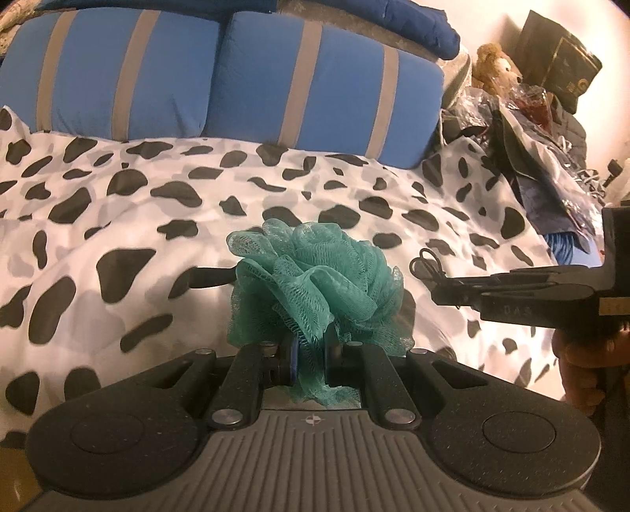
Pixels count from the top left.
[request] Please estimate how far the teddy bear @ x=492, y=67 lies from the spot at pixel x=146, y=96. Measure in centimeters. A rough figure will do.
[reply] Approx. 113 centimeters.
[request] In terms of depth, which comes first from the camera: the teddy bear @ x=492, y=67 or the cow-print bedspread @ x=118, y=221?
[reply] The cow-print bedspread.
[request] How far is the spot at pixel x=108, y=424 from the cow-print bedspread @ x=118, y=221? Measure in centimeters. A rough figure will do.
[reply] Approx. 38 centimeters.
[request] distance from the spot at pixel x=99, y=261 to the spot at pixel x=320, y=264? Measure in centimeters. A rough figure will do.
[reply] Approx. 30 centimeters.
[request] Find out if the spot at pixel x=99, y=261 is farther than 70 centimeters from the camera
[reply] No.
